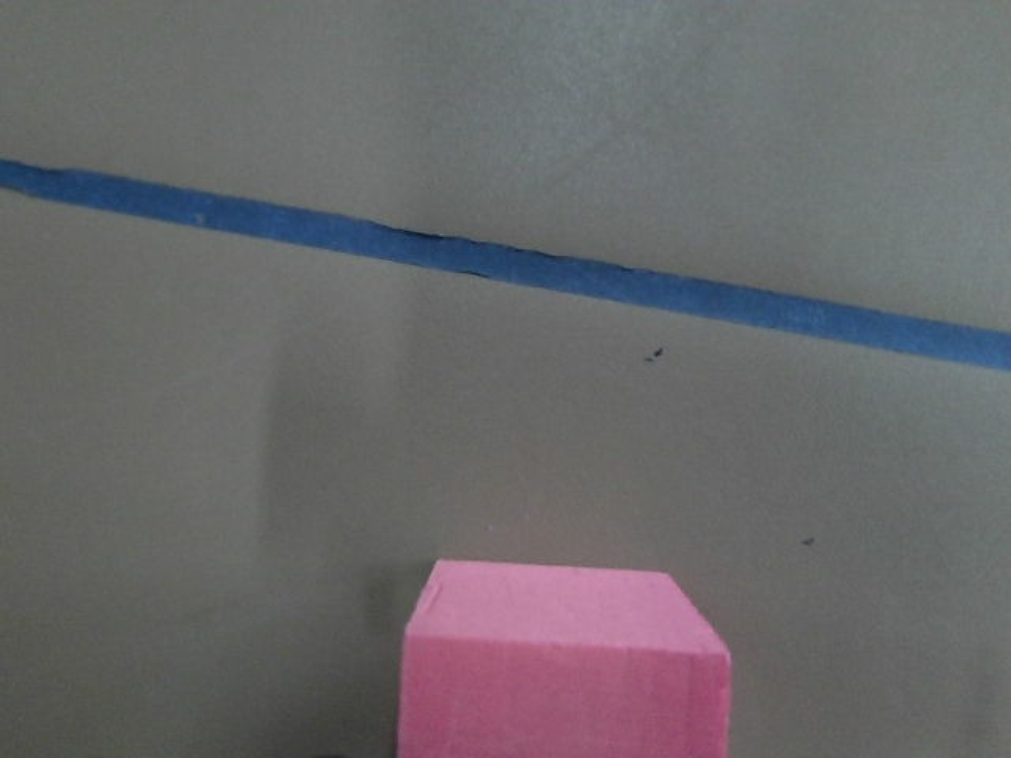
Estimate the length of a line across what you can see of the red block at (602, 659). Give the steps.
Actual size ≈ 6.1 cm
Endpoints: (403, 659), (729, 659)
Size in pixels = 729 − 403 = 326 px
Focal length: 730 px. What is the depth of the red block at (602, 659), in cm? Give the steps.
Depth = focal length × actual size ÷ size in pixels = 730 × 6.1 ÷ 326 = 13.7 cm
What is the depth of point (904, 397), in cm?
19.6
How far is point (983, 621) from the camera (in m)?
0.195
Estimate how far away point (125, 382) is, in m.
0.200
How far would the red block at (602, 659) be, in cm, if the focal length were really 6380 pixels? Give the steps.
Depth = focal length × actual size ÷ size in pixels = 6380 × 6.1 ÷ 326 = 119.4 cm
